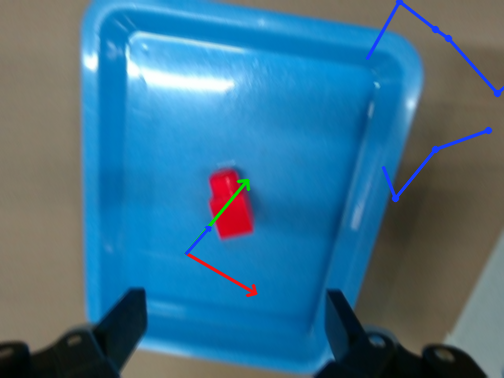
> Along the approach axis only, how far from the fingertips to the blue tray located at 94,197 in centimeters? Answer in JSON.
{"answer_cm": 10.7}
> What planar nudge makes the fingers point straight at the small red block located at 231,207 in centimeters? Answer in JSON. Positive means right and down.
{"right_cm": -1.0, "down_cm": -4.1}
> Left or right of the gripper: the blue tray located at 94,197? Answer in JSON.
{"answer": "left"}
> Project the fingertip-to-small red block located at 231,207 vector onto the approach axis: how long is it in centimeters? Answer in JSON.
{"answer_cm": 10.0}
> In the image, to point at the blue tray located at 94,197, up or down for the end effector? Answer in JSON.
{"answer": "up"}
